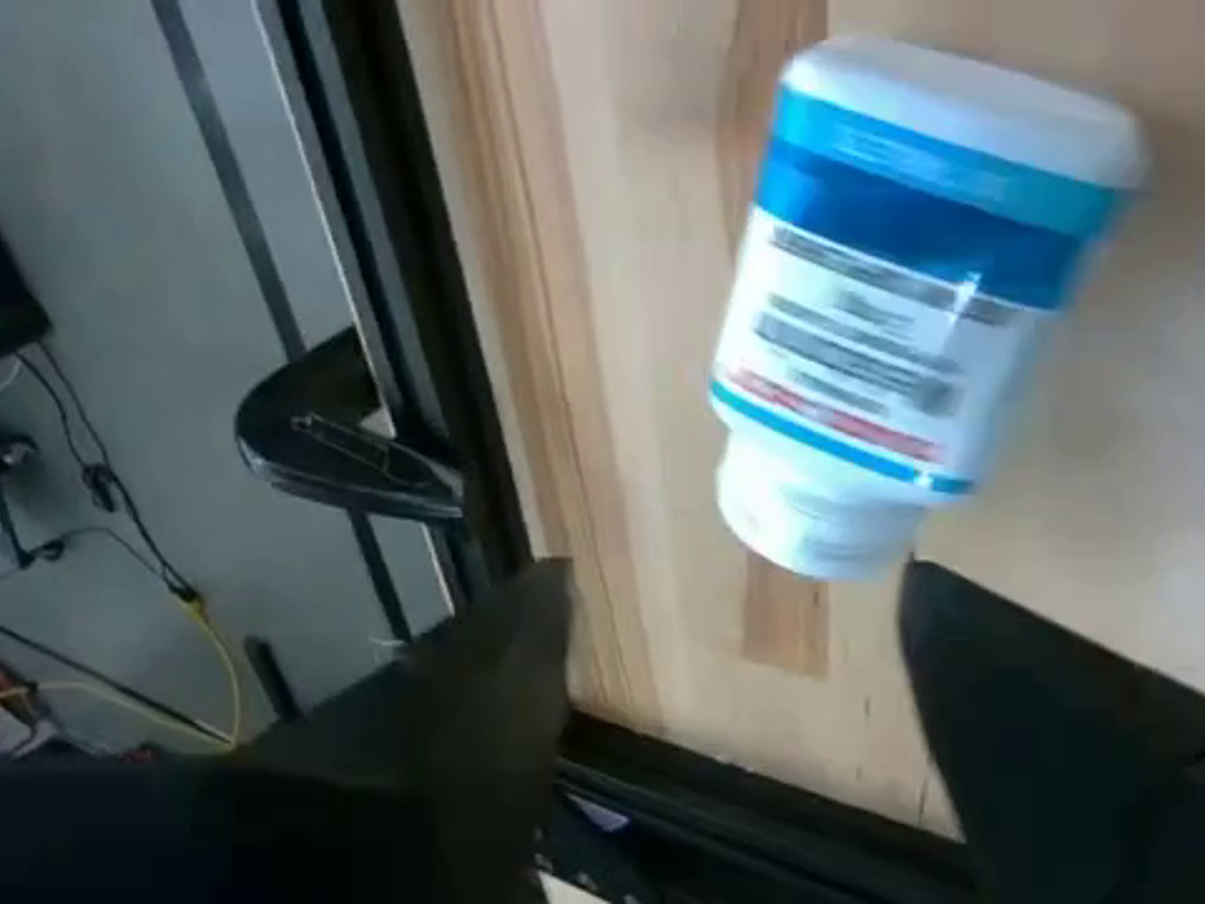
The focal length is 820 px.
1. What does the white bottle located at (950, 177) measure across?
about 47 mm
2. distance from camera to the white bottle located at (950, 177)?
about 110 mm
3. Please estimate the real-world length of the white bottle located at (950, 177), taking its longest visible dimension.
about 87 mm
